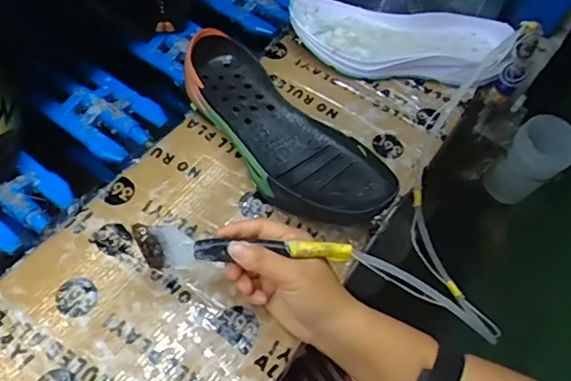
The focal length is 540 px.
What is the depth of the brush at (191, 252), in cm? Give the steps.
Opposite edges: (139, 246), (353, 256)
Actual size parallel to the image plane ≈ 17.5 cm
Apparent size = sqrt((353 - 139)^2 + (256 - 246)^2) = 214 px
Depth = focal length * actual size / apparent size = 540 * 17.5 / 214 = 44.2 cm
